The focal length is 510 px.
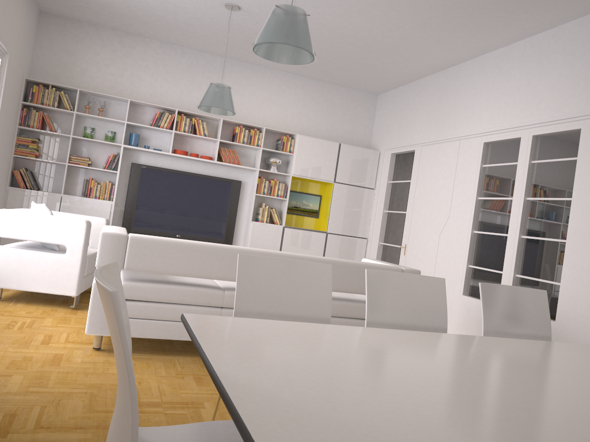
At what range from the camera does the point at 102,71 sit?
7.43 m

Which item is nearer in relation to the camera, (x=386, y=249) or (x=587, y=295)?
(x=587, y=295)

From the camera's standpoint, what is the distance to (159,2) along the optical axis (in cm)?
619

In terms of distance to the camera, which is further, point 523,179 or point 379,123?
point 379,123

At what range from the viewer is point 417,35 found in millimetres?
6044

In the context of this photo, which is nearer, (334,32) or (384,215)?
(334,32)

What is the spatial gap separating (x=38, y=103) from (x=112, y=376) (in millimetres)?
5062

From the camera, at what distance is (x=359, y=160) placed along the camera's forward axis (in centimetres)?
839

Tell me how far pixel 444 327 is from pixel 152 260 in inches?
81.9

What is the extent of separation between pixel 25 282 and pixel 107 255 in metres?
1.61

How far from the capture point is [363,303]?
4251mm

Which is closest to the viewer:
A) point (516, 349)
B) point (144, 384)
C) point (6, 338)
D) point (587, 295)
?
point (516, 349)

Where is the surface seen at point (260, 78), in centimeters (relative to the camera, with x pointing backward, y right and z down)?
(-821, -55, -212)

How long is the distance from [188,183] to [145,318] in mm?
4238

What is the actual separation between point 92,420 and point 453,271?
15.7 feet

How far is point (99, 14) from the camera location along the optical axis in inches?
271

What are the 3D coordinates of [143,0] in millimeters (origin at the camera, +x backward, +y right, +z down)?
(-6213, -1846, -2550)

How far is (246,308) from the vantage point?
7.54 ft

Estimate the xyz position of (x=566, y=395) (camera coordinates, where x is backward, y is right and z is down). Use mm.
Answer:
(-1490, 792, 541)

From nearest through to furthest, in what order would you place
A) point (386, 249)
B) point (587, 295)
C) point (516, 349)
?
point (516, 349), point (587, 295), point (386, 249)

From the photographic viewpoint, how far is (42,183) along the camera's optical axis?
7.13 metres

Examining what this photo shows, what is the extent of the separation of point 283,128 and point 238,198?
140 cm

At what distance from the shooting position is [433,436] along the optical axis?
3.37ft
